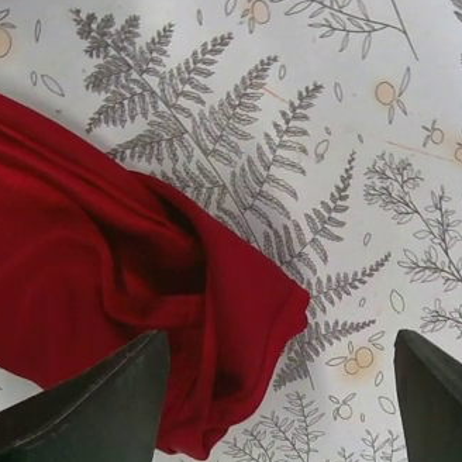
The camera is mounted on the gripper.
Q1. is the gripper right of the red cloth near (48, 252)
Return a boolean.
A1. true

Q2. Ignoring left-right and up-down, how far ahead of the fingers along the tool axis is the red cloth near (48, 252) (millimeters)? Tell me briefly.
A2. 41 mm or so.

